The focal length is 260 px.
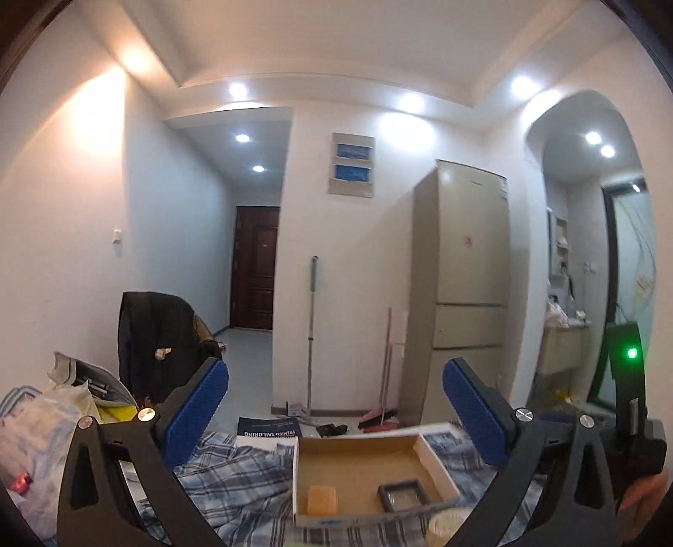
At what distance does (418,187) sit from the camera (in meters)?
1.638

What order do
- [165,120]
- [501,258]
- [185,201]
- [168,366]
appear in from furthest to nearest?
1. [185,201]
2. [165,120]
3. [501,258]
4. [168,366]

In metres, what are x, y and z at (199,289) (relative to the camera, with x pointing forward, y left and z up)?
(3.055, 1.789, -0.065)

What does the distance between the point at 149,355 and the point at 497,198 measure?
2242 millimetres

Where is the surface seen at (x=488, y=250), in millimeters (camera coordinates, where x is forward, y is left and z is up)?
(1309, -889, 198)

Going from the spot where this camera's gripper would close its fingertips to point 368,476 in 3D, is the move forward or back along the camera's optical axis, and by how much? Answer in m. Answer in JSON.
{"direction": "forward", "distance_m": 0.219}

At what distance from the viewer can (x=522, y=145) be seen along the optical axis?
1.350m

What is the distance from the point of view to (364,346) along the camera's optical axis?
177.2cm

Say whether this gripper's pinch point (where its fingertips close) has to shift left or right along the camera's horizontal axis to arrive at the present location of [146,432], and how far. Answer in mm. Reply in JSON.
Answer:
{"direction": "left", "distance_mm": 66}

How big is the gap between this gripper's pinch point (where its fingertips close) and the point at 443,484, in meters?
0.374

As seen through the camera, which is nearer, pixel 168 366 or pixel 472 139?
pixel 168 366

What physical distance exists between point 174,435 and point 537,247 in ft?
6.651

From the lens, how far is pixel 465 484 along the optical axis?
304 mm

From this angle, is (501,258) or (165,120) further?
(165,120)

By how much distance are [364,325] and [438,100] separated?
1.828 meters

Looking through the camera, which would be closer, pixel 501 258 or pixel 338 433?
pixel 501 258

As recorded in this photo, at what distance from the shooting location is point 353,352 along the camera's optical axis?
1767 mm

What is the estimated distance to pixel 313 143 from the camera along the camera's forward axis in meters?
1.724

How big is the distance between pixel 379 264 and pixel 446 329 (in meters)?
0.672

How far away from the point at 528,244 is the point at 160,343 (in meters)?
2.402

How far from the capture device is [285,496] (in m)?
0.284

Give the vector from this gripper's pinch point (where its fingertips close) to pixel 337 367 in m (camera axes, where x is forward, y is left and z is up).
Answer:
(1.632, -0.012, -0.552)

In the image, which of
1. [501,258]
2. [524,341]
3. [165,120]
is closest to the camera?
[501,258]

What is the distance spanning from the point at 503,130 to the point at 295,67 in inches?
67.45

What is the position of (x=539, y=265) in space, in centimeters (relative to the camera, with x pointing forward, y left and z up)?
(141.9, -144.0, 13.2)

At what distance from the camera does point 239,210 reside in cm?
425.2

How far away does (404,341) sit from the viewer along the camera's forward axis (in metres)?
1.784
